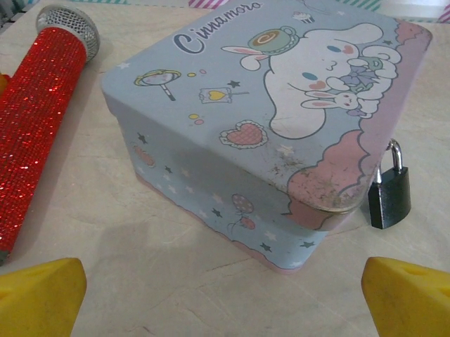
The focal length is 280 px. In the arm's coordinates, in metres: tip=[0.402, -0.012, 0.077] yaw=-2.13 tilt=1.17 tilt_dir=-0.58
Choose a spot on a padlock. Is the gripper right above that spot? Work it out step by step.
Padlock: at (389, 196)
Spot straight below the gripper: (216, 316)
Error right in the picture: about 0.099 m
Error up in the picture: about 0.057 m
Picture right, in the arm's axes = (cos(yaw), sin(yaw)) = (cos(-2.13), sin(-2.13)) = (-0.531, -0.848)
Picture up, in the arm's axes = (-sin(yaw), cos(yaw)) = (0.848, -0.531)
Move = error right * picture right + error up * picture up = 0.099 * (-0.531, -0.848) + 0.057 * (0.848, -0.531) = (-0.004, -0.114) m
Target = tip + move = (0.402, -0.012) + (-0.004, -0.114) = (0.398, -0.126) m
Distance to move = sqrt((-0.004)^2 + (-0.114)^2) = 0.114 m
Lined up (within 0.02 m)? 0.114 >= 0.02, so no
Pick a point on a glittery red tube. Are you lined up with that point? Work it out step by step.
Glittery red tube: at (35, 98)
Spot straight below the gripper: (216, 316)
Error right in the picture: about -0.124 m
Error up in the picture: about 0.122 m
Picture right, in the arm's axes = (cos(yaw), sin(yaw)) = (cos(-2.13), sin(-2.13)) = (-0.531, -0.848)
Picture up, in the arm's axes = (-sin(yaw), cos(yaw)) = (0.848, -0.531)
Move = error right * picture right + error up * picture up = -0.124 * (-0.531, -0.848) + 0.122 * (0.848, -0.531) = (0.169, 0.040) m
Target = tip + move = (0.402, -0.012) + (0.169, 0.040) = (0.571, 0.028) m
Distance to move = sqrt(0.169^2 + 0.040^2) = 0.174 m
Lined up (within 0.02 m)? 0.174 >= 0.02, so no
